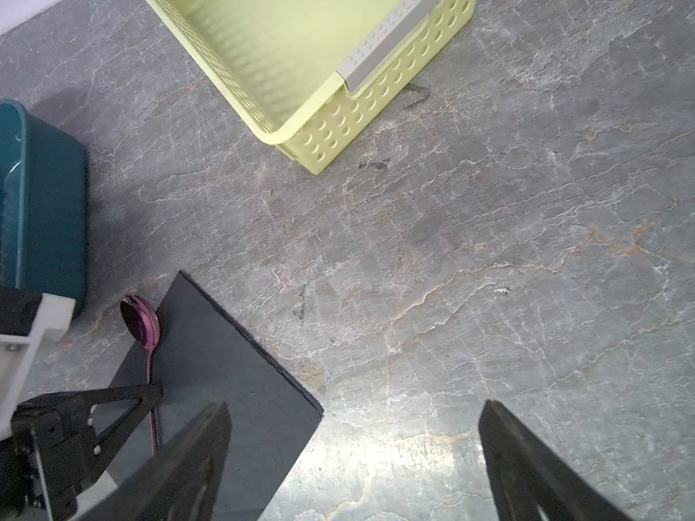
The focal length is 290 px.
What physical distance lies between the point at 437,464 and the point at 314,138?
0.25 m

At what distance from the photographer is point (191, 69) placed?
0.33m

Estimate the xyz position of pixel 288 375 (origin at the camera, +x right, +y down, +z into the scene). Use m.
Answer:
(-0.051, 0.094, 0.263)

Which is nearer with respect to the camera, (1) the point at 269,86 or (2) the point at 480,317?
(2) the point at 480,317

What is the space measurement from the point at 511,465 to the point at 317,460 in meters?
0.22

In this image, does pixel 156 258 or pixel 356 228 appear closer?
pixel 356 228

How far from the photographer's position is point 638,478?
0.617ft

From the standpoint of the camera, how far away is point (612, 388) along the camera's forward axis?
7.72 inches

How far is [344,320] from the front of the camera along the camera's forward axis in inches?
9.99

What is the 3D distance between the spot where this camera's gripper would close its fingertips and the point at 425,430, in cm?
16.2

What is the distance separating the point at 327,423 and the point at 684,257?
0.28 m

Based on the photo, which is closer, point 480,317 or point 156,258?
point 480,317

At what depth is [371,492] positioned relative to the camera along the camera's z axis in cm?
23.5

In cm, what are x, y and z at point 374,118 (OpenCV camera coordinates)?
(2.5, -12.2, 26.3)

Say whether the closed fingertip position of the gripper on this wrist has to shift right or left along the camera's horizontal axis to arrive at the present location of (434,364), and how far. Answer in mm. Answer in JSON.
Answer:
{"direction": "right", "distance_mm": 67}

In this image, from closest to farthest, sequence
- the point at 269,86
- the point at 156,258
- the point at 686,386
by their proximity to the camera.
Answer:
the point at 686,386 → the point at 269,86 → the point at 156,258

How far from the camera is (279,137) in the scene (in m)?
0.19

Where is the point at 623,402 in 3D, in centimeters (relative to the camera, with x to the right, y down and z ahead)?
(18.4, 8.9, 19.4)

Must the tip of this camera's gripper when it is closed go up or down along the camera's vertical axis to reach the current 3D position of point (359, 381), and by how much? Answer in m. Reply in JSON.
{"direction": "down", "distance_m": 0.046}

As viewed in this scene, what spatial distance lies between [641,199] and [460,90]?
0.15 m

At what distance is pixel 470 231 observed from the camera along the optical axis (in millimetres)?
231

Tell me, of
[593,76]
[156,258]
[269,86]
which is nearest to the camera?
[593,76]

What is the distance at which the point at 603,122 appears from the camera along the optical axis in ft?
0.69

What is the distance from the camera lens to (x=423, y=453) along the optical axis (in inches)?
8.91

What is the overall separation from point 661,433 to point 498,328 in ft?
0.36

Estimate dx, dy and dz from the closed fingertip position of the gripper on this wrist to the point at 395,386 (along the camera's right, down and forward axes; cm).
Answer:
(3.7, 4.7, 14.1)

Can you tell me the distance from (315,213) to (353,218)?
37 mm
